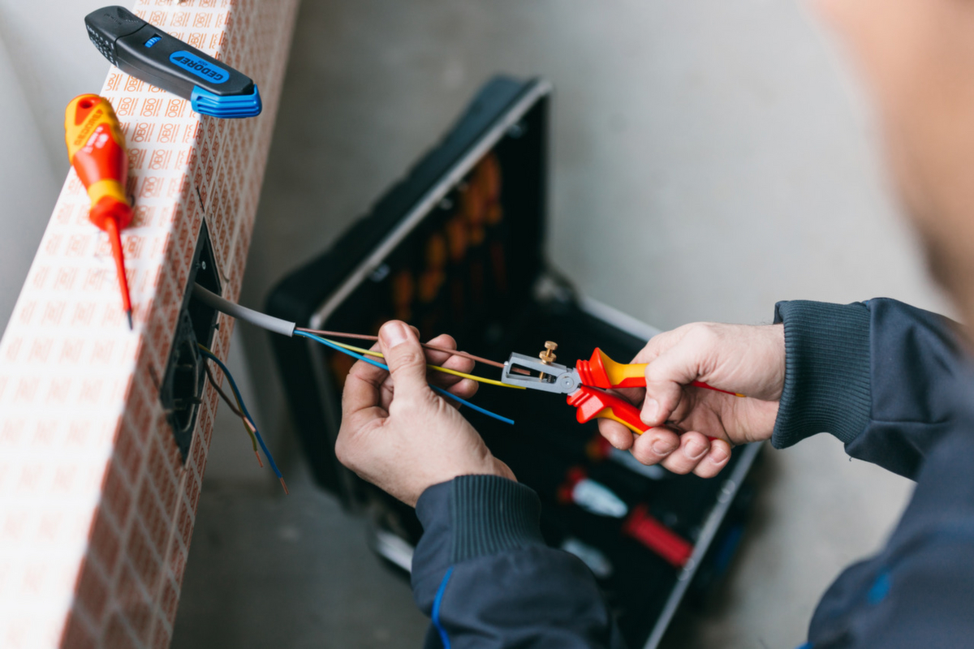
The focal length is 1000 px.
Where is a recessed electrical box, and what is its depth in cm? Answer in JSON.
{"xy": [187, 347], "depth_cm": 62.1}
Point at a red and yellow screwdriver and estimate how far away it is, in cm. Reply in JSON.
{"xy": [101, 172], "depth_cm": 57.9}
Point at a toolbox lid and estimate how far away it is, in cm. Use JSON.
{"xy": [401, 219], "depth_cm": 100.3}
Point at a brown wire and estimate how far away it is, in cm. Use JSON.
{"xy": [376, 338], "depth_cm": 69.3}
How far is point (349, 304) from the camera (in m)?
0.956
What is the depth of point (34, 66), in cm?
75.7
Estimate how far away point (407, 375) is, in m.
0.663
